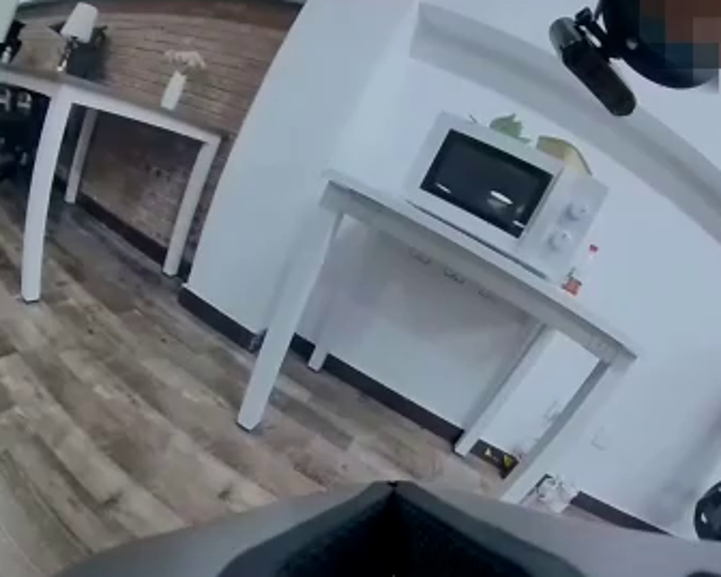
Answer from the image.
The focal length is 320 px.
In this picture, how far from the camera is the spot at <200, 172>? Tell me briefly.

It's roughly 1.44 m from the lens.

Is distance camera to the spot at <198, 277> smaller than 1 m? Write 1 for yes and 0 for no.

0

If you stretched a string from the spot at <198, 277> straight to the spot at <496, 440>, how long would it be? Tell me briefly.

The distance is about 1.46 m.

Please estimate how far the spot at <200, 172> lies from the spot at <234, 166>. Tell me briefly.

~0.36 m

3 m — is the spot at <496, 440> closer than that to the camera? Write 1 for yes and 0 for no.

1

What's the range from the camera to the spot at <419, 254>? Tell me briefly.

Estimated at 1.21 m.

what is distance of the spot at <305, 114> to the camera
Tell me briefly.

1.10 m.

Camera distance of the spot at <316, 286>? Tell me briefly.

Maybe 1.34 m.

